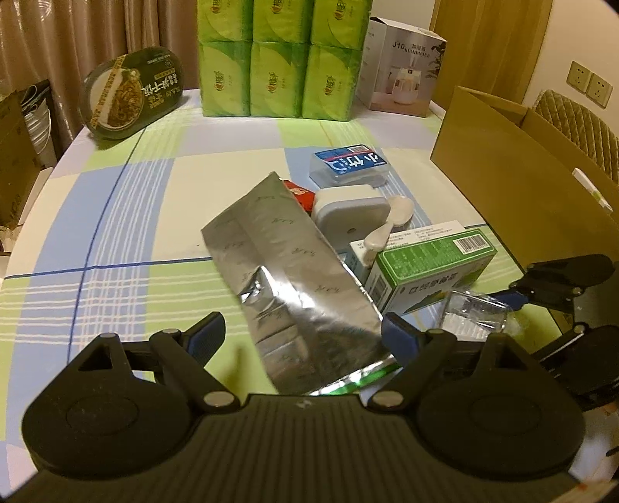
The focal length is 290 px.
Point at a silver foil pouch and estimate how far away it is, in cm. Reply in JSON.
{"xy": [286, 271], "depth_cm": 18.0}
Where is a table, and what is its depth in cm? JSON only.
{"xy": [116, 217], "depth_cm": 25.6}
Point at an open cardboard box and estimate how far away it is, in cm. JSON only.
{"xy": [515, 170], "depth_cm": 25.4}
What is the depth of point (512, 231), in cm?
27.4
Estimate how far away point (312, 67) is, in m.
0.37
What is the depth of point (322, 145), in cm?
38.4
